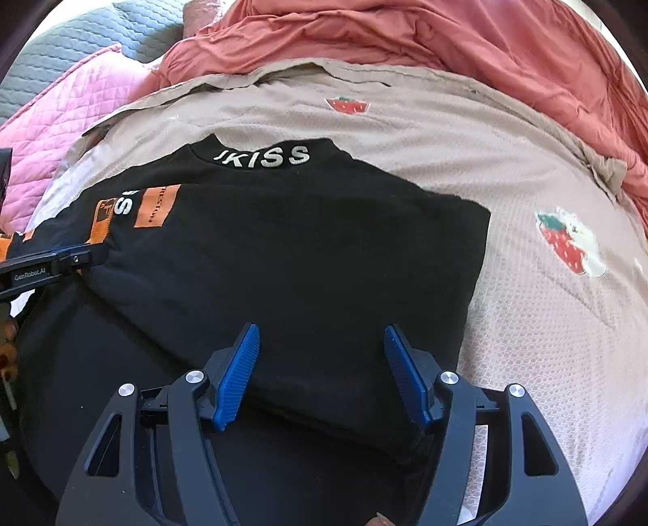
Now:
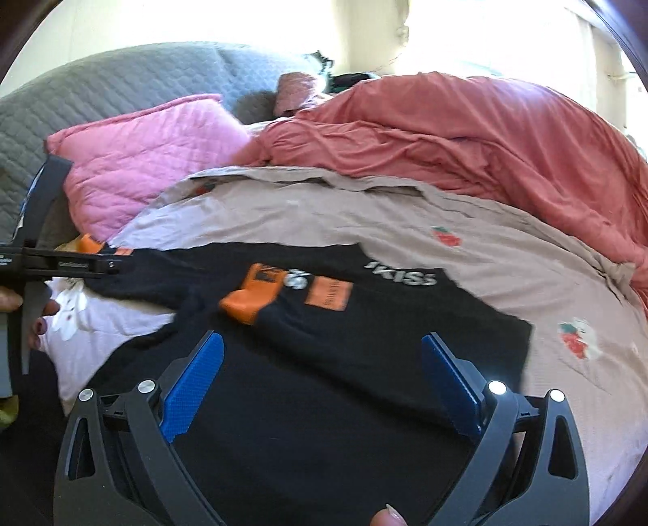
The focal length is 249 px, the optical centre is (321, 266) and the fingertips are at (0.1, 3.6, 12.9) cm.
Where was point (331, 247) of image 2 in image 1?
[181, 148]
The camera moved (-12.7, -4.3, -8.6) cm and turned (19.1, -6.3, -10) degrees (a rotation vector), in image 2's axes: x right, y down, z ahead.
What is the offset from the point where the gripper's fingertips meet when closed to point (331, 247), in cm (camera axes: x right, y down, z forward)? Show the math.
In image 1: (181, 148)
Lens distortion: too large to triangulate
Estimated depth ≈ 36.5 cm
Right of the camera = (x - centre x) * depth / focal length = (331 - 321) * 36.5 / 249 = 1.5 cm
Down from the camera = (y - centre y) * depth / focal length = (247 - 266) * 36.5 / 249 = -2.8 cm
From the fingertips = (right, down, depth) - fingertips = (1.5, -2.8, 36.5) - (0.1, 3.6, 12.9) = (1.4, -6.4, 23.6) cm
Between the fingers? no
